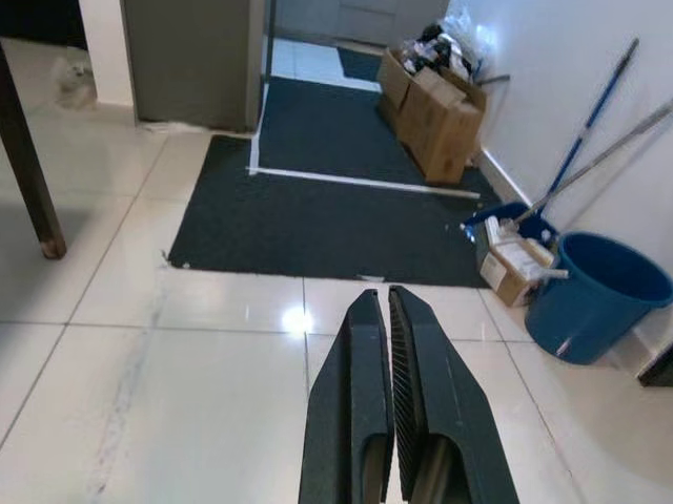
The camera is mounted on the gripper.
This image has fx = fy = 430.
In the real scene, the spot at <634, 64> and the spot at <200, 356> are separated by 136.3 cm, point to point.
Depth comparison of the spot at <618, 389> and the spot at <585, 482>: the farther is the spot at <618, 389>.
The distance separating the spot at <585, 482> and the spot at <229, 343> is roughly 79.2 cm.
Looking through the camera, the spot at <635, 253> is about 110.1 cm away.
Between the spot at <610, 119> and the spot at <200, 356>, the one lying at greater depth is the spot at <610, 119>.
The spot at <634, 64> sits 117.8 cm from the camera.
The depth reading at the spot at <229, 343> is 97.6 cm.
